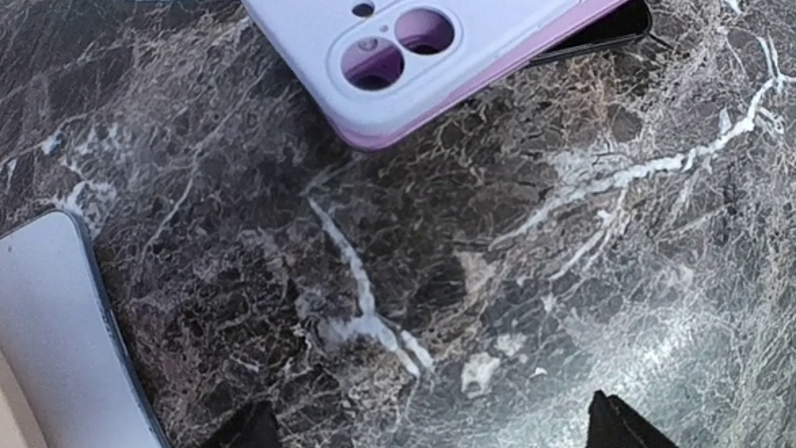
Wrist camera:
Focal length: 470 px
**Question:** Is the pink slab-shaped phone @ (x=543, y=44) on the gripper's line, within 4 cm? (Y/N)
**Answer:** N

**Question:** In this picture, how far from the camera is the pink slab-shaped phone @ (x=543, y=44)?
**Answer:** 13.8 cm, roughly.

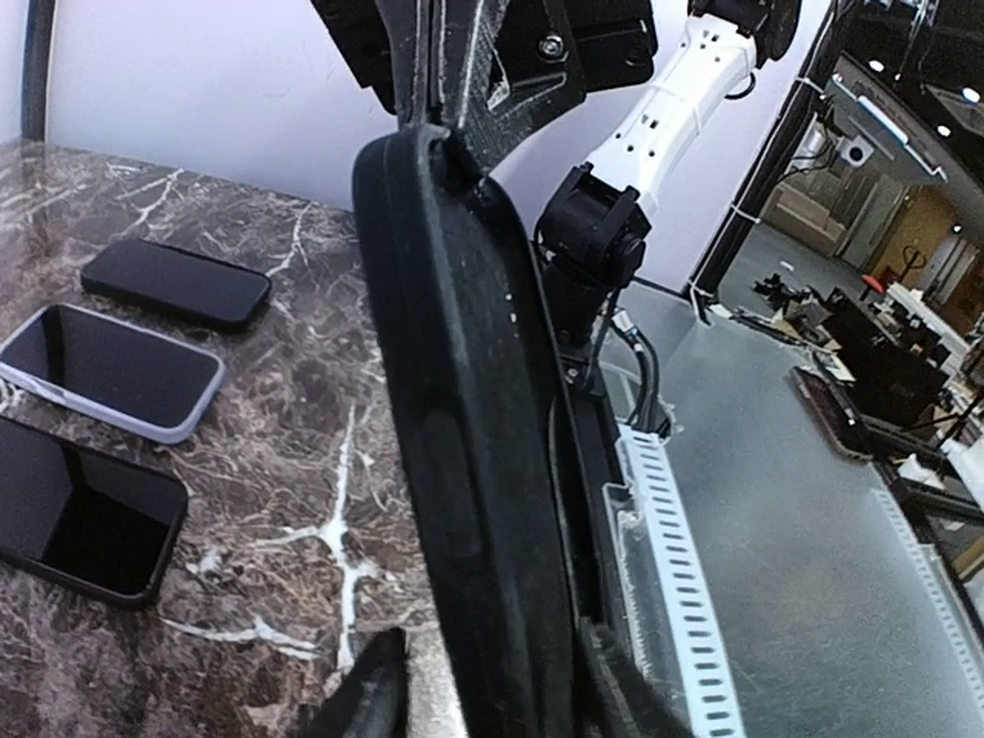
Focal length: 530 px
**Question:** In this picture, how far from the camera is the pale case @ (x=109, y=368)?
**Answer:** 26.8 cm, roughly.

